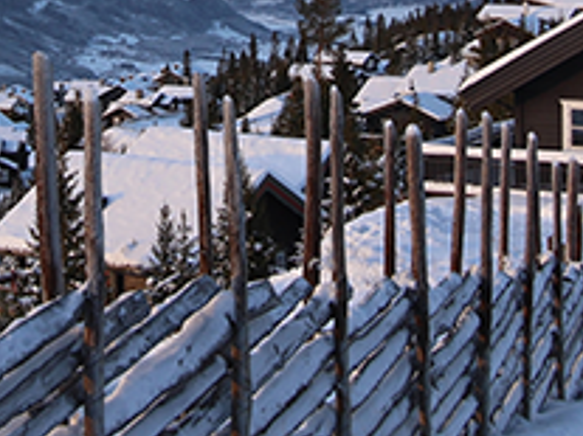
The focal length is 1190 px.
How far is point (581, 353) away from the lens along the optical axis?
10.5 meters

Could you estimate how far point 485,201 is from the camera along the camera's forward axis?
8.02 metres

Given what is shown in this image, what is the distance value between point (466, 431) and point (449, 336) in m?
0.79

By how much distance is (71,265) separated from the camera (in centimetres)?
2681

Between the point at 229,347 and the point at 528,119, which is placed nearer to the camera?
the point at 229,347

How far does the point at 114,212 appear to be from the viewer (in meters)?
36.5

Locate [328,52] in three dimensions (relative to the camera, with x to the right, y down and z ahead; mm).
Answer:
(2368, -10732, 76533)

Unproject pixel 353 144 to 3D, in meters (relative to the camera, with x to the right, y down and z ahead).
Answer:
(1.78, -2.10, 34.04)

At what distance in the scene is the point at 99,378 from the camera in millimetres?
5332

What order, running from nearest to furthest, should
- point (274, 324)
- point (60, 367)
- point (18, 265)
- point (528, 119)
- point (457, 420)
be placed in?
point (60, 367)
point (274, 324)
point (457, 420)
point (528, 119)
point (18, 265)

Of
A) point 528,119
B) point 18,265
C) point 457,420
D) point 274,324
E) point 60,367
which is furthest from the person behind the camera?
point 18,265

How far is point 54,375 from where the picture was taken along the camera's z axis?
5233 mm

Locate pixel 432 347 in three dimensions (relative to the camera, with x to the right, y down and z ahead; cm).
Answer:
(93, 85, 785)

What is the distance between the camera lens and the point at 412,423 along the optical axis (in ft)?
25.5

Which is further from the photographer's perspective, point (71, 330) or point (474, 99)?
point (474, 99)

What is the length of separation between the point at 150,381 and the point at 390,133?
260 centimetres

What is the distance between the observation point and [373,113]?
5230 cm

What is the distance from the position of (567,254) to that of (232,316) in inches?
238

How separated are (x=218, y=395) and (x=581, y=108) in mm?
22981

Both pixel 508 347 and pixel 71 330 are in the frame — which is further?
pixel 508 347

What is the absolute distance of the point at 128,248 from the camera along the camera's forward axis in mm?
34501

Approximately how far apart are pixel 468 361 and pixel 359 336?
5.08 ft

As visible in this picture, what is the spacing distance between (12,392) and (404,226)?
693 inches
